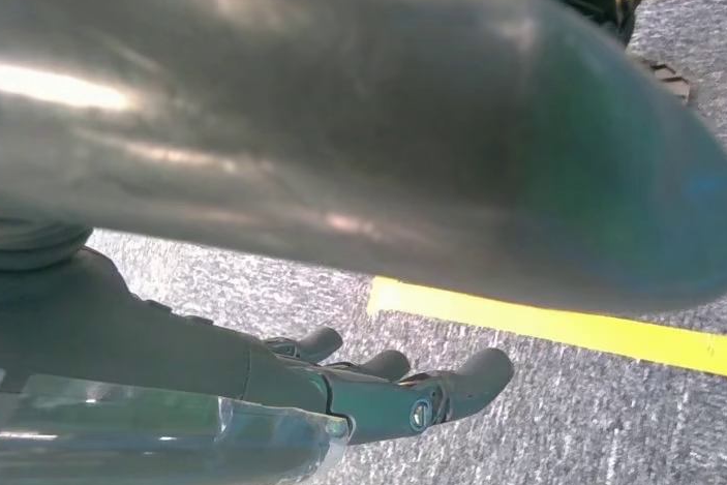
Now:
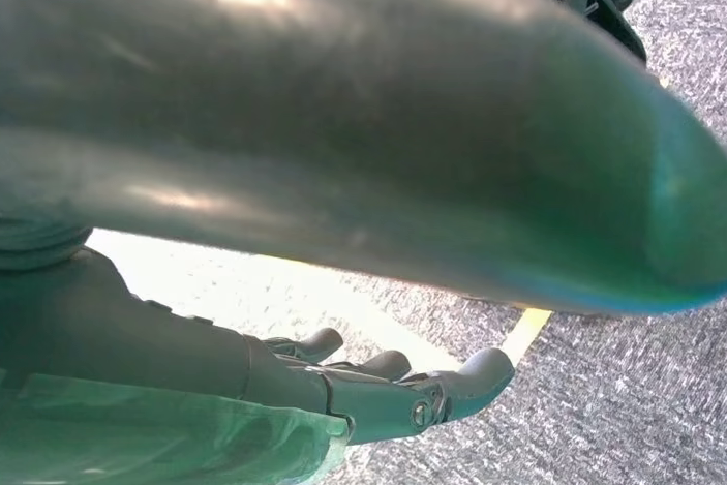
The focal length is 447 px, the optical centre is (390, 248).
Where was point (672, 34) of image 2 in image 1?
out of view
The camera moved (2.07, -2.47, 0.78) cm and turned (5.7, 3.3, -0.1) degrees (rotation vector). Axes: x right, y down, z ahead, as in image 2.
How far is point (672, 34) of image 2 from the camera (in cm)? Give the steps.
Same point in image 1: out of view, so can't triangulate
Depth by eye ≈ 38.0 cm
